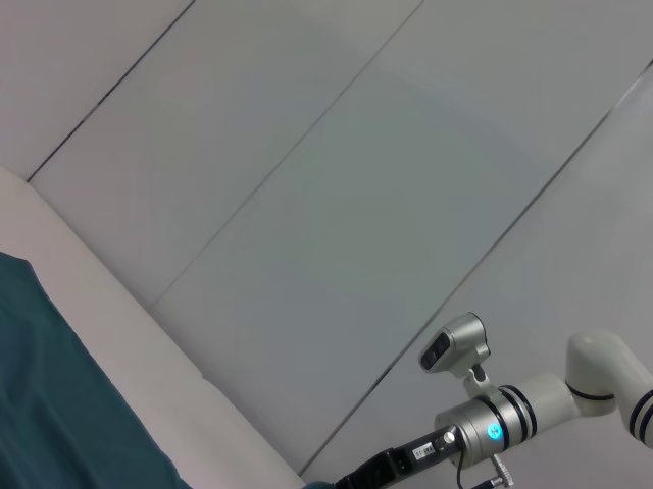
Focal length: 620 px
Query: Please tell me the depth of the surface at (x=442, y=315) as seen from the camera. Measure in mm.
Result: 926
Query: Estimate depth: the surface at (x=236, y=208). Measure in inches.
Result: 43
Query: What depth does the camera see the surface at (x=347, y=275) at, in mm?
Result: 988
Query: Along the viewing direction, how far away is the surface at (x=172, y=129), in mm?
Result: 1164
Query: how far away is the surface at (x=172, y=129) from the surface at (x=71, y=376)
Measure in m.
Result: 0.69
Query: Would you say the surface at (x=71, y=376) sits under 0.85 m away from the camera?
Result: Yep
